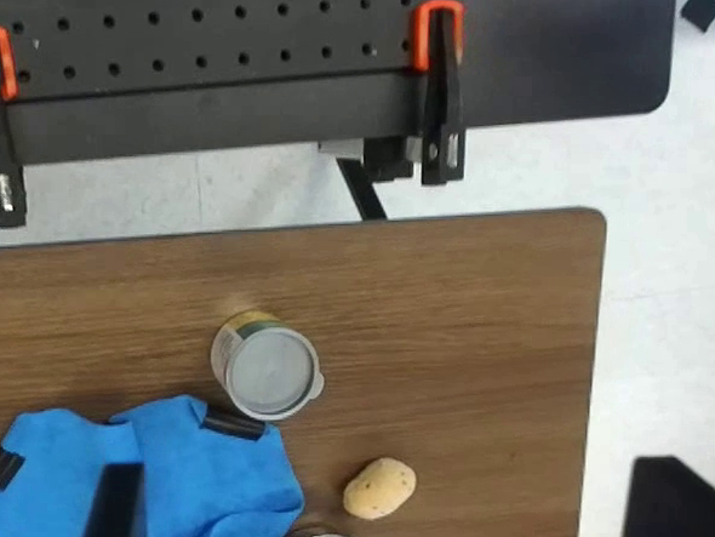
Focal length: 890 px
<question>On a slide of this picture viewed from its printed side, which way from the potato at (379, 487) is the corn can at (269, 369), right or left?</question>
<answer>left</answer>
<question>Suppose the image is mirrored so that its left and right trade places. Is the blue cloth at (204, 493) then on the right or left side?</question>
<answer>right</answer>
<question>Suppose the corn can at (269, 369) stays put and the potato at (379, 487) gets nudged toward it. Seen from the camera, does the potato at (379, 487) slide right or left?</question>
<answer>left</answer>
